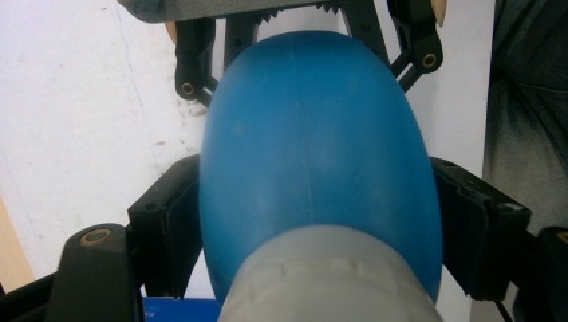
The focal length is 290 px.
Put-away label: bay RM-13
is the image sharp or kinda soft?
A bit soft and grainy

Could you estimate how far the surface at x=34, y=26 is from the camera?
10.5 inches

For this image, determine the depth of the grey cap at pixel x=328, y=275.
1.9 inches

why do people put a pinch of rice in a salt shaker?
The rice soaks up moisture so the salt doesn't clump.

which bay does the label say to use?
Bay RM-13

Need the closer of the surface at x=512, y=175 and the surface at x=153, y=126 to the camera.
the surface at x=153, y=126

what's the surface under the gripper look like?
It's a white surface with some dark smudges on it.

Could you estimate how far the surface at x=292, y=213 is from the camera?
2.5 inches

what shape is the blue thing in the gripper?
It's a rounded oval, a bit like an egg.

